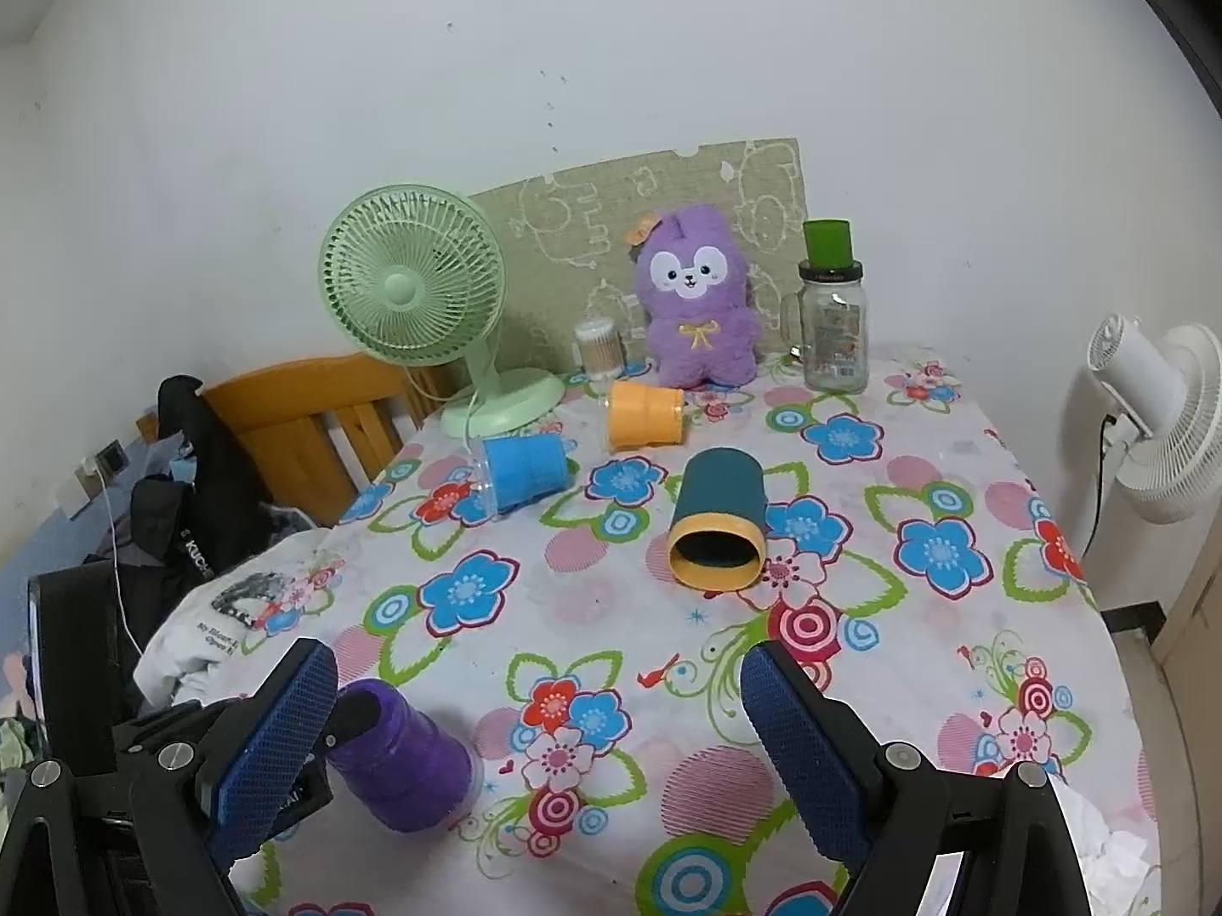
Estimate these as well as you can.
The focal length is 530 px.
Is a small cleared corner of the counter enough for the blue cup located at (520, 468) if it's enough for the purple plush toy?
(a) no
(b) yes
(b)
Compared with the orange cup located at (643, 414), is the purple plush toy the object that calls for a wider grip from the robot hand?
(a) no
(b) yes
(b)
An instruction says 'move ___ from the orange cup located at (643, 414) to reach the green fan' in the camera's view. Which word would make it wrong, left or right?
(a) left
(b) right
(b)
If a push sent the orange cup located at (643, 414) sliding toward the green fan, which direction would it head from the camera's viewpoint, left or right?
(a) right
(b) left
(b)
